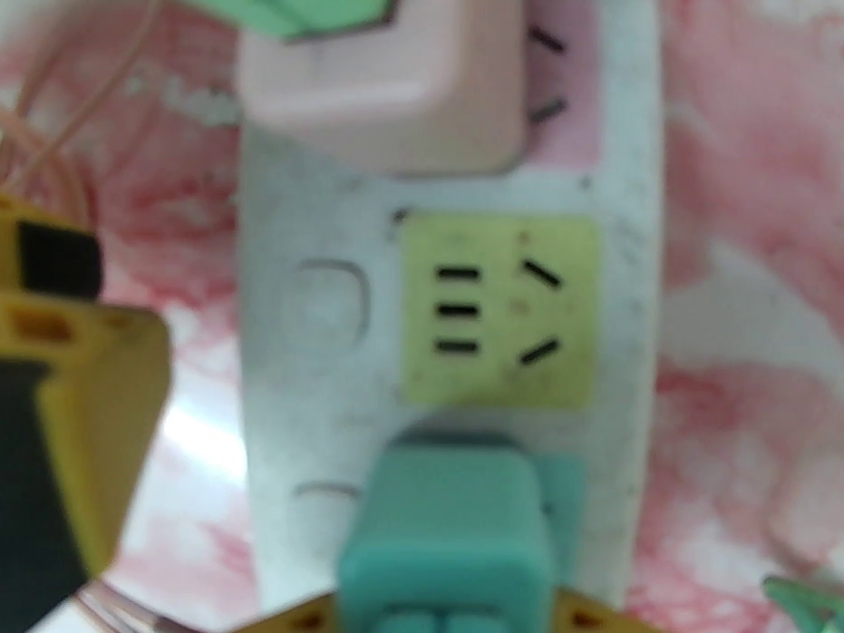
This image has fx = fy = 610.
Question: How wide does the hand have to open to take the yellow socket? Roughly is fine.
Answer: 34 millimeters

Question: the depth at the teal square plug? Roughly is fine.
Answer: 70 millimeters

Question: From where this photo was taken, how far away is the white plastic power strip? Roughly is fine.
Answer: 103 millimeters

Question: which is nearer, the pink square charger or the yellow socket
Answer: the pink square charger

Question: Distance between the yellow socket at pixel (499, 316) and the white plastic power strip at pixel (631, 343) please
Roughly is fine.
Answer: 24 millimeters

